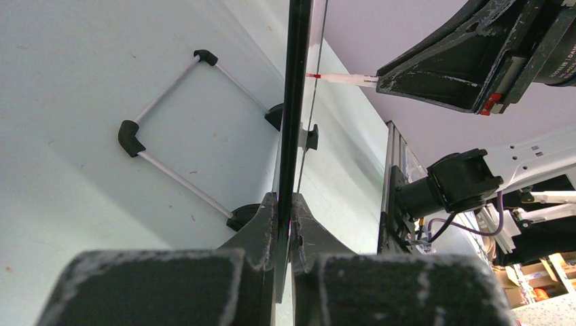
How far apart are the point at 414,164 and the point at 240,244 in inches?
28.87

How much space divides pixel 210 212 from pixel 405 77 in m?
0.197

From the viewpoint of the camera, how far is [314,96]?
0.476 metres

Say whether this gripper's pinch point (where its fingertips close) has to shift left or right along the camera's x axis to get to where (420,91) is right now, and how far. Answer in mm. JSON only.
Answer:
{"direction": "right", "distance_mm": 115}

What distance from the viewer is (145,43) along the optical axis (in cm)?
25.3

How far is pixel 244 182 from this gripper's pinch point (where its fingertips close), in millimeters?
126

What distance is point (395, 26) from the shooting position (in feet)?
2.124

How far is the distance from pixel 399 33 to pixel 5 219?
71.4 centimetres

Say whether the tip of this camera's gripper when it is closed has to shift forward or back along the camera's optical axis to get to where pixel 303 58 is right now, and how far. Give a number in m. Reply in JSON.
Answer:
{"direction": "back", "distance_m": 0.063}

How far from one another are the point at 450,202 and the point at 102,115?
0.459 m

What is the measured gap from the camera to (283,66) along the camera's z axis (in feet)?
1.461

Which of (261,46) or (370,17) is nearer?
(261,46)

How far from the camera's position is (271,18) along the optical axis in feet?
1.613

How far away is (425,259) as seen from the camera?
3.4 centimetres

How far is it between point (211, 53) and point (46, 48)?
14.8 centimetres

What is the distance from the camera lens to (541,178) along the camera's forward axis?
0.422 m

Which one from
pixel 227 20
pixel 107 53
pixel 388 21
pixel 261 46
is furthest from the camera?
pixel 388 21

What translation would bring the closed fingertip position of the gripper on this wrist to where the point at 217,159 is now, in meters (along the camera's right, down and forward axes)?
(-0.062, -0.022, 0.107)

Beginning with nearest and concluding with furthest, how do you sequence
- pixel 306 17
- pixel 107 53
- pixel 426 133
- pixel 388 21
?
pixel 306 17
pixel 107 53
pixel 388 21
pixel 426 133

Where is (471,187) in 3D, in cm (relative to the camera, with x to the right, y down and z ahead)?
(26.9, 3.5, 43.1)

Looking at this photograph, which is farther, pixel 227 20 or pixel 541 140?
pixel 541 140

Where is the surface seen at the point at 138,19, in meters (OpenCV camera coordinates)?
(-0.136, -0.130, 0.261)

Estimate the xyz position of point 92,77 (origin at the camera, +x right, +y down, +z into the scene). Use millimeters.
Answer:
(-138, -60, 202)

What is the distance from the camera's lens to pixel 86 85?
0.644ft

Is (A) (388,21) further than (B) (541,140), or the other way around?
(A) (388,21)

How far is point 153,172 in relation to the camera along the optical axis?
20.5 centimetres

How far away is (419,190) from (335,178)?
0.179 metres
